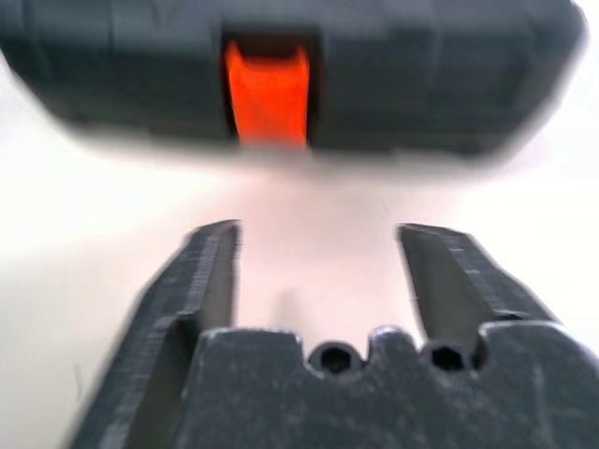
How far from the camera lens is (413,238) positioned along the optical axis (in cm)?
9.8

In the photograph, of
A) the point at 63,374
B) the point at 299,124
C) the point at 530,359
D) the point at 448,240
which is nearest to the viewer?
the point at 530,359

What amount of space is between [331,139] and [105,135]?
10.3cm

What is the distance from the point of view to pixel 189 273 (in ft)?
0.235

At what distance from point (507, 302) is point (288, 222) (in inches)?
3.53

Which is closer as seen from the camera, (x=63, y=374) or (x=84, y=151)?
(x=63, y=374)

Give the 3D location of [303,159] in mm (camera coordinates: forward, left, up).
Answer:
(163, -3, 27)

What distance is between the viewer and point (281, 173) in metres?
0.158

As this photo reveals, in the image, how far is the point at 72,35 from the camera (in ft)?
0.426

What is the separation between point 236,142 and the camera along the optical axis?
16.0cm

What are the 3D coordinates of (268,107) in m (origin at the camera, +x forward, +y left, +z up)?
(0.136, 0.010, 0.042)

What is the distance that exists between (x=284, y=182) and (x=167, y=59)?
0.063 meters

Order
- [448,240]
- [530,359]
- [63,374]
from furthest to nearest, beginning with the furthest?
[63,374] > [448,240] > [530,359]

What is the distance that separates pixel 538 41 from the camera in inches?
4.87

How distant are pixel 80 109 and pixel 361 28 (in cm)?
12.0

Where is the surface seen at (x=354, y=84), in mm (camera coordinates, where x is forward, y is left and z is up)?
(130, -20, 48)

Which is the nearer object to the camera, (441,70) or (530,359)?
(530,359)

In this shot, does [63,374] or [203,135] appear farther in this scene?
[203,135]

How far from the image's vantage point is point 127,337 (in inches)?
2.42

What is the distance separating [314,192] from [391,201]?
3.2 centimetres

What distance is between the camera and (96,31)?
0.419 feet

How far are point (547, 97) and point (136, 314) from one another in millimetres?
156

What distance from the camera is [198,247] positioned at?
7.9 centimetres
